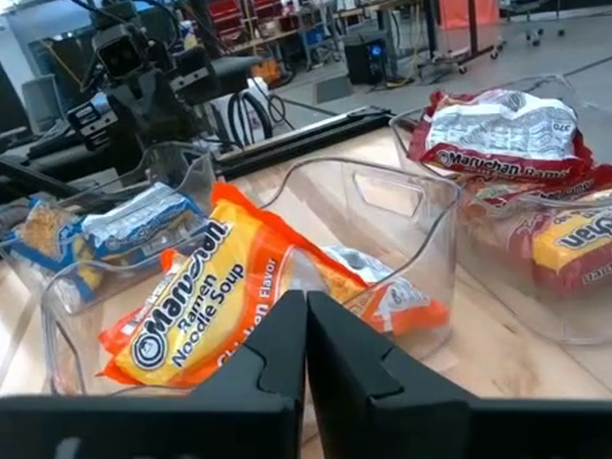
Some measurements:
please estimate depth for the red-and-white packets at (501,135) The camera sees the red-and-white packets at (501,135) at a depth of 15.5 in.
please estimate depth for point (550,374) The camera sees point (550,374) at a depth of 10.9 in.
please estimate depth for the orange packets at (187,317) The camera sees the orange packets at (187,317) at a depth of 9.7 in.
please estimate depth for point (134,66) The camera sees point (134,66) at a depth of 20.4 in.
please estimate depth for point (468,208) The camera sees point (468,208) at a depth of 14.7 in.
